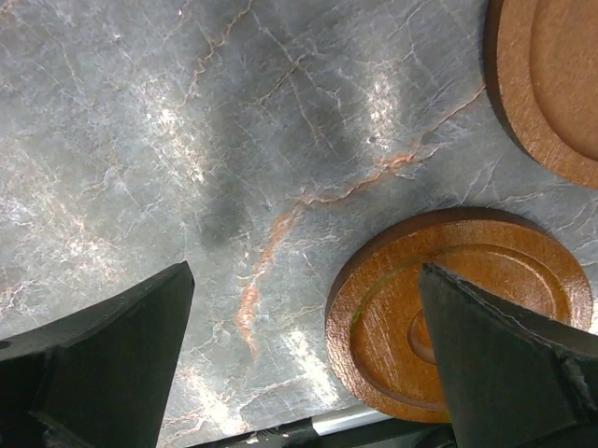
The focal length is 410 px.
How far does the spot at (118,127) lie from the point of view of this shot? 144 millimetres
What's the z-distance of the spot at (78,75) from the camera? 136 millimetres
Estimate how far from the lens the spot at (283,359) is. 192 millimetres
